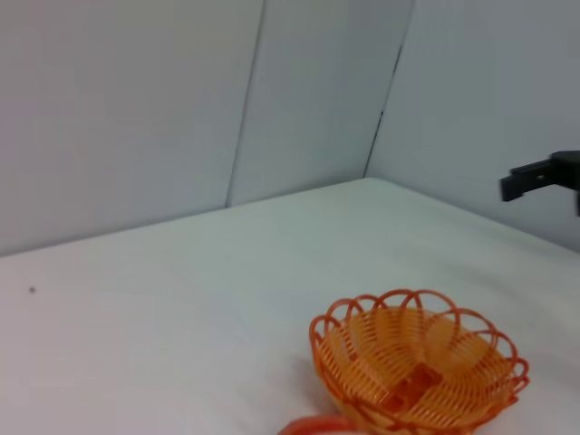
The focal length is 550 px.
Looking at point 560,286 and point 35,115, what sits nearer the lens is point 35,115.
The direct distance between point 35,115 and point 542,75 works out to 667 millimeters.
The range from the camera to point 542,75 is 777 millimeters.
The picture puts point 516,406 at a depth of 399 millimeters.
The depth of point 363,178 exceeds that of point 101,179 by 442 millimeters.
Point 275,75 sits 621 millimeters from the camera.
